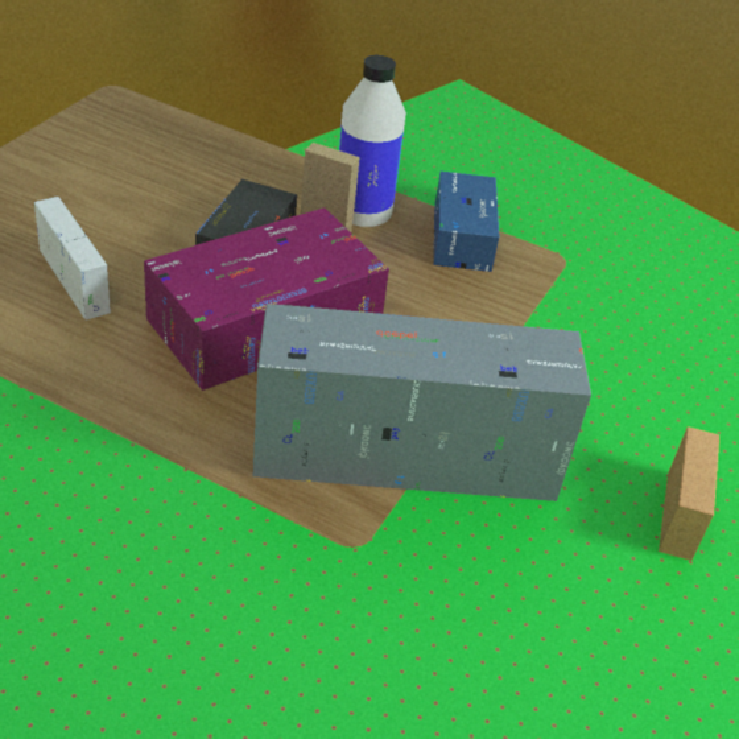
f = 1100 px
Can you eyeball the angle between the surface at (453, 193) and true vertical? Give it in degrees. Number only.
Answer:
90
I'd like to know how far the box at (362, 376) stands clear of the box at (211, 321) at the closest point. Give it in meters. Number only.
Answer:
0.046
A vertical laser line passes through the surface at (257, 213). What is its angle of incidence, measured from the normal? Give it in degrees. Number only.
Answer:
0
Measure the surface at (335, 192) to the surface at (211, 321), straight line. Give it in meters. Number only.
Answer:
0.230
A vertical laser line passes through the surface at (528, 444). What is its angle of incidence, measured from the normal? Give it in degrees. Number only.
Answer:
90
